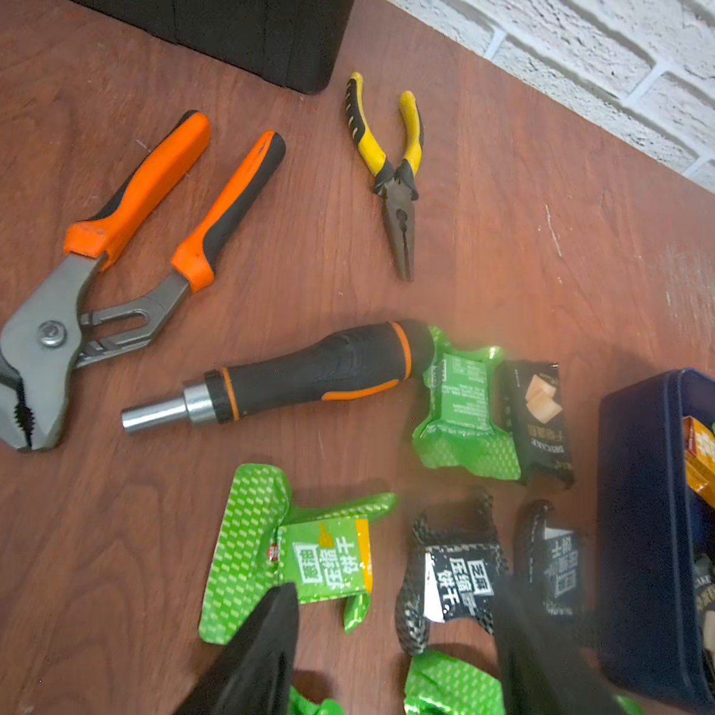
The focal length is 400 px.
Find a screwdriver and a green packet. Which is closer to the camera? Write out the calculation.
Screwdriver: at (358, 363), depth ≈ 20.2 cm
Green packet: at (457, 438), depth ≈ 22.7 cm
Comparison: 20.2 < 22.7
Answer: screwdriver
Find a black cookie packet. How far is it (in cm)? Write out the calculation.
Pixel: (529, 381)
Opposite edges: (526, 360), (542, 473)
Span in the image = √((542 − 526)² + (473 − 360)²) = 114 px
True span ≈ 7.2 cm
Depth = focal length × true span / span in the image = 400 × 7.2 / 114 = 25.3 cm
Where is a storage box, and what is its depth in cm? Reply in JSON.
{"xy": [656, 522], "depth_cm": 23.7}
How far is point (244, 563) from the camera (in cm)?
17.9
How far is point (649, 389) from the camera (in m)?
0.273
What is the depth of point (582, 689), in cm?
6.0
